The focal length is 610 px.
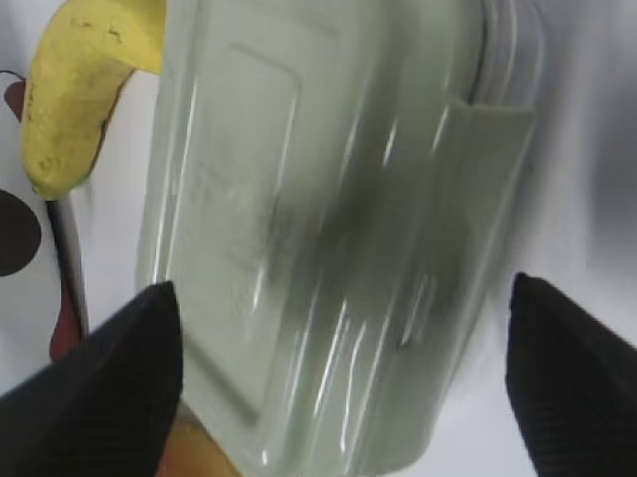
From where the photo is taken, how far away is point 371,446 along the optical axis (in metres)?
0.138

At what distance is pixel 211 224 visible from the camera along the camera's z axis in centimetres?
16.0

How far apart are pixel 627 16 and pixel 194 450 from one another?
0.224 metres

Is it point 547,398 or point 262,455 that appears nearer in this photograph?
point 547,398

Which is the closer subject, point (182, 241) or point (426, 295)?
point (426, 295)

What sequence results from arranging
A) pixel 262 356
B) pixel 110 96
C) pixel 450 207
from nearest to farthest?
pixel 450 207, pixel 262 356, pixel 110 96

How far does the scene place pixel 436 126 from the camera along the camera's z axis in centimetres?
10.7

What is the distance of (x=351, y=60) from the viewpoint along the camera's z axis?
0.115 m

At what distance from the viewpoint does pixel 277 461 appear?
0.151 meters

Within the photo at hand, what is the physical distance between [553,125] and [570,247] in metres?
0.030

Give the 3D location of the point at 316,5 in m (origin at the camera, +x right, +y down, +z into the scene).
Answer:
(0.000, -0.046, 0.120)

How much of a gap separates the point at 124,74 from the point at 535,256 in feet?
0.730

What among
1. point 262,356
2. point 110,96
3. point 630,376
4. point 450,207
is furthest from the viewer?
point 110,96

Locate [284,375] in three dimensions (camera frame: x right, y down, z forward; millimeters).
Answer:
(-8, 31, 144)

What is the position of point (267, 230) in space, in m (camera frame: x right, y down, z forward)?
(-0.012, -0.002, 0.142)

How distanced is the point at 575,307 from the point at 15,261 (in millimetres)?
345

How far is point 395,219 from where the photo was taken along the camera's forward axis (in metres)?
0.117

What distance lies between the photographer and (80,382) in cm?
8.5

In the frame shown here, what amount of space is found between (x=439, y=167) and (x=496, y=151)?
1.3cm

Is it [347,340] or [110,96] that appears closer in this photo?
[347,340]

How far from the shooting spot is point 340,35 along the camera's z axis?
116 millimetres

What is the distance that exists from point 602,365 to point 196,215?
0.110 meters

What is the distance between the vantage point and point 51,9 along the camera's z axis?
37.1 cm
